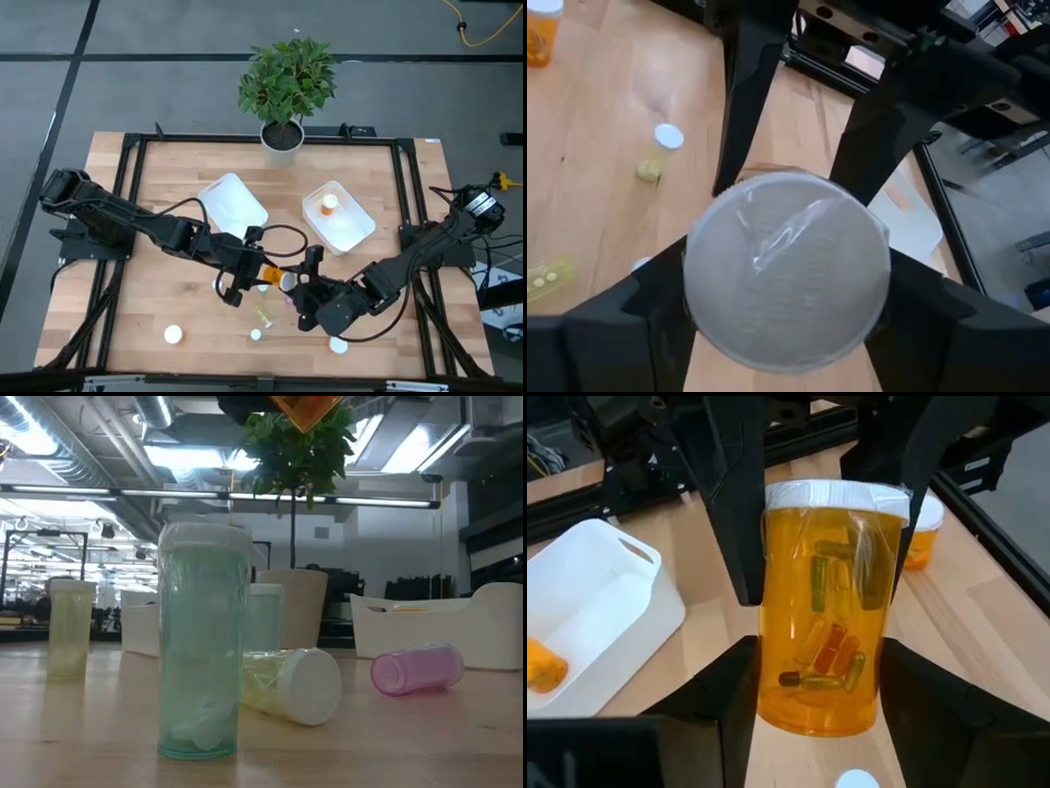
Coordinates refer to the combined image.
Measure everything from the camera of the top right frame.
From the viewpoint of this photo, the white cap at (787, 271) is 3.0 inches away.
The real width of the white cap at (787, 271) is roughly 1.8 inches.
